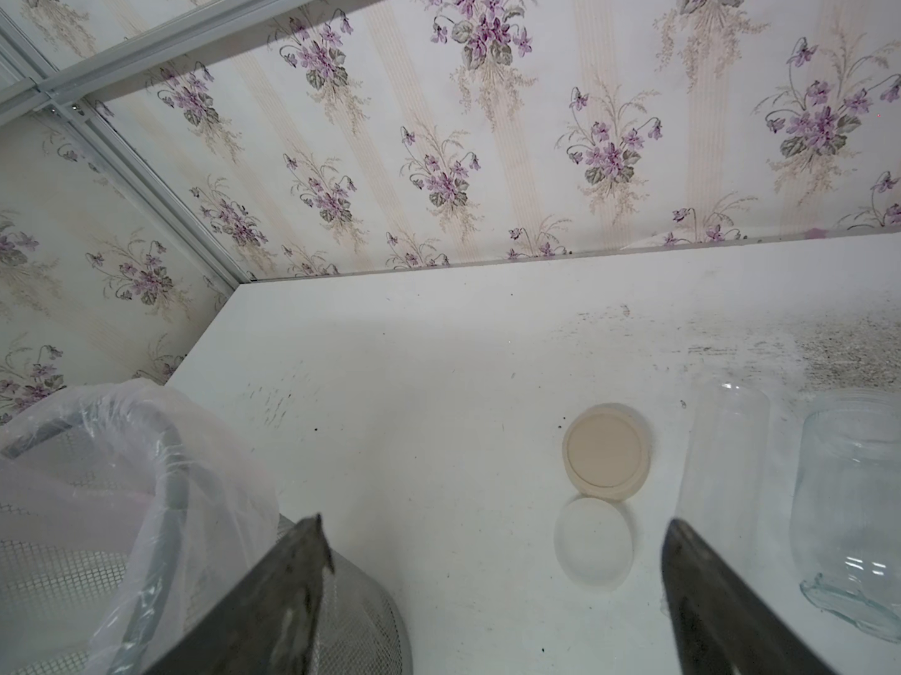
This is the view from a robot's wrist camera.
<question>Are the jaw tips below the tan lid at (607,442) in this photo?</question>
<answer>yes</answer>
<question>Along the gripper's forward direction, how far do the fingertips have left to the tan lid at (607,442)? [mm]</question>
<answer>250mm</answer>
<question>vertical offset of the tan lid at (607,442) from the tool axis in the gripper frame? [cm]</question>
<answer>down by 20.9cm</answer>
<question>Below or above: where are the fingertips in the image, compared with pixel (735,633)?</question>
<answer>above</answer>
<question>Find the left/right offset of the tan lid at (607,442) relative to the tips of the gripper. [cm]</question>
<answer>right by 11.3cm</answer>
